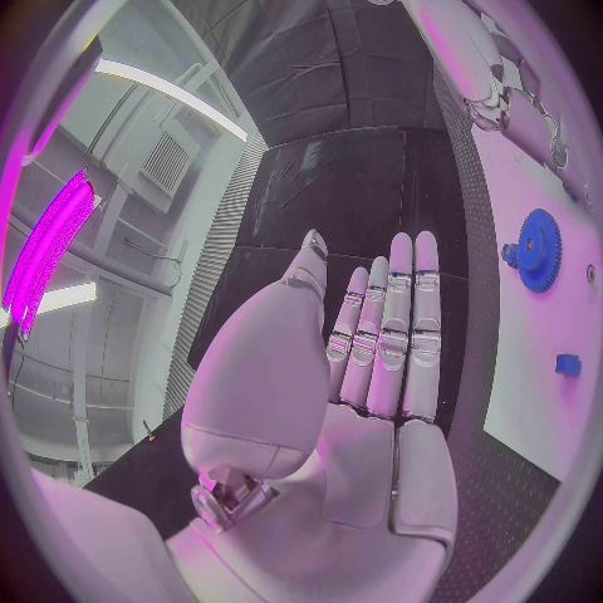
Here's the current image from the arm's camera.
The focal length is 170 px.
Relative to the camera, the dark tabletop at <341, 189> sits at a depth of 821 mm.
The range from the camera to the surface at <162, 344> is 1332 mm.
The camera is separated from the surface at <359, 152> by 838 mm.
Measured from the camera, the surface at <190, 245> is 1395 mm away.
